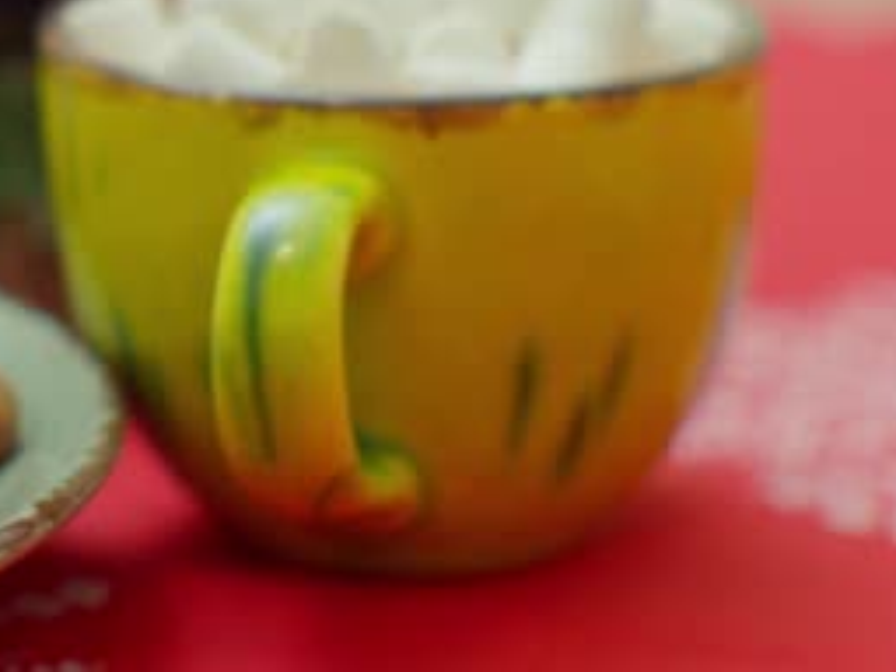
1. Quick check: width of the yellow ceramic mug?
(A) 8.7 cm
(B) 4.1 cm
A
